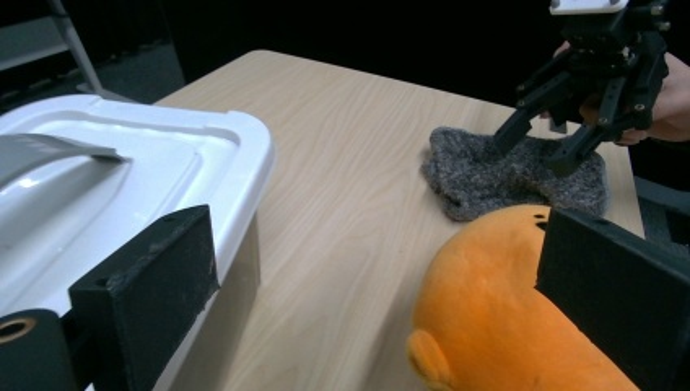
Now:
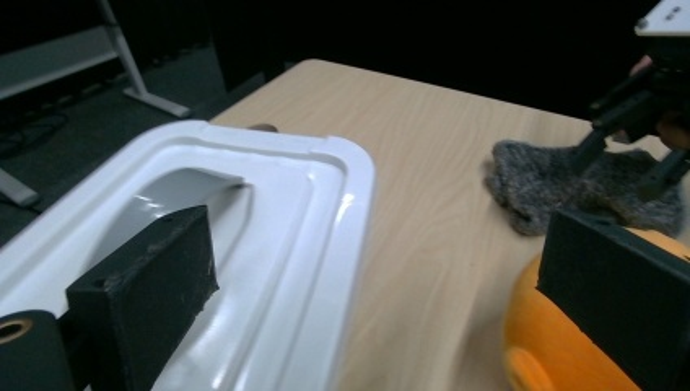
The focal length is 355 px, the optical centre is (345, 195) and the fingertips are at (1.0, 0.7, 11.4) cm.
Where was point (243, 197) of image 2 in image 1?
[120, 172]
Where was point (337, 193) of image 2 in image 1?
[225, 167]
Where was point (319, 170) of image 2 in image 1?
[214, 145]
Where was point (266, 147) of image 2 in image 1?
[159, 122]
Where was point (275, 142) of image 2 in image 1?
[171, 117]
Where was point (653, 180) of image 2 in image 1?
[564, 154]
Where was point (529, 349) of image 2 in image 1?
[430, 330]
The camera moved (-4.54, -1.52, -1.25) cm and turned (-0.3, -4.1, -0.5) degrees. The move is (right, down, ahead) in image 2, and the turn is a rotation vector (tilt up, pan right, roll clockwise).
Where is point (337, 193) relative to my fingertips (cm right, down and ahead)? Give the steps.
Same point in image 1: (225, 167)
Lens distortion: small
Corrected for the turn = (225, 167) rotated by (0.3, 4.1, 0.5) degrees = (253, 165)
Shift in x = 253 − 337 = -84 px
Pixels from centre = 253 − 345 = -92 px
Depth = (focal length × move right − pixels from centre × move ahead) / shift = (355 × (-4.54) − (-92) × (-1.25)) / (-84) = (-1611.7 − 115) / (-84) = -1726.7 / (-84) = 20.6 cm
Right of the camera = (x − centre x) × depth / focal length = (337 − 345) × 20.6 / 355 = -0.5 cm
Down from the camera = (y − centre y) × depth / focal length = (193 − 195) × 20.6 / 355 = -0.1 cm
From the fingertips = (right, down, depth) − fingertips = (-0.5, -0.1, 20.6) − (1.0, 0.7, 11.4) = (-1.5, -0.8, 9.2) cm
Is that point where the fingertips would close? no
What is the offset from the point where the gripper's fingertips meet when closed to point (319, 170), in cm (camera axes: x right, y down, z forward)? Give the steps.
Same point in image 1: (214, 145)
Lens distortion: small
Corrected for the turn = (214, 145) rotated by (0.3, 4.1, 0.5) degrees = (243, 143)
Shift in x = 243 − 319 = -76 px
Pixels from centre = 243 − 345 = -102 px
Depth = (focal length × move right − pixels from centre × move ahead) / shift = (355 × (-4.54) − (-102) × (-1.25)) / (-76) = (-1611.7 − 127.5) / (-76) = -1739.2 / (-76) = 22.9 cm
Right of the camera = (x − centre x) × depth / focal length = (319 − 345) × 22.9 / 355 = -1.7 cm
Down from the camera = (y − centre y) × depth / focal length = (170 − 195) × 22.9 / 355 = -1.6 cm
From the fingertips = (right, down, depth) − fingertips = (-1.7, -1.6, 22.9) − (1.0, 0.7, 11.4) = (-2.7, -2.3, 11.5) cm
Is that point where the fingertips would close? no
